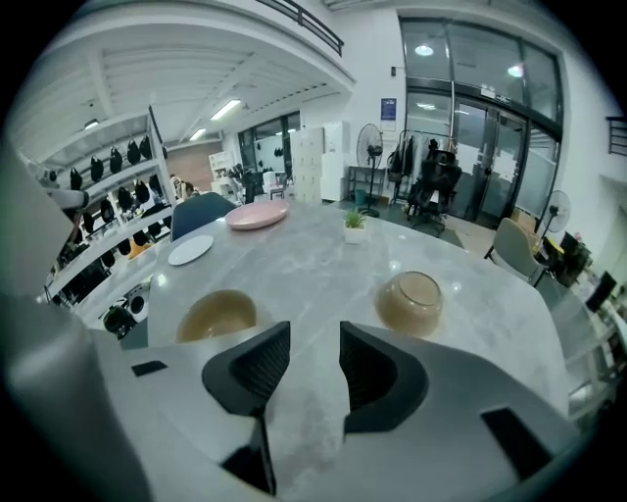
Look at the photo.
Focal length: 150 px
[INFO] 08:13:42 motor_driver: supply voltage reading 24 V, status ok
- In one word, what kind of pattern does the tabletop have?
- Marbled
- distance from camera to the pink plate near x=257, y=215 in inches? A rough figure will do.
- 23 in
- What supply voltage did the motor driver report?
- 24 V
- What distance separates the potted plant near x=355, y=223 from the camera in inches? A rough figure will do.
- 14 in
- how much deeper in the frame is point x=192, y=152 than the white plate near x=191, y=250
Use inches. A rough figure will do.
- 128 in
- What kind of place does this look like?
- It looks like a large indoor workshop or office with high ceilings.
- Has point x=378, y=133 got more than 200 in of space between it and the camera? Reply YES or NO.
- NO
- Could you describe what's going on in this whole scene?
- A gripper with two dark fingertips is held over a pale table with some dishes and a small potted plant on it. Behind the table is a bright indoor workspace with chairs, standing fans, shelves of dark items and glass doors.
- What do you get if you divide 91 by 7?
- It's 13
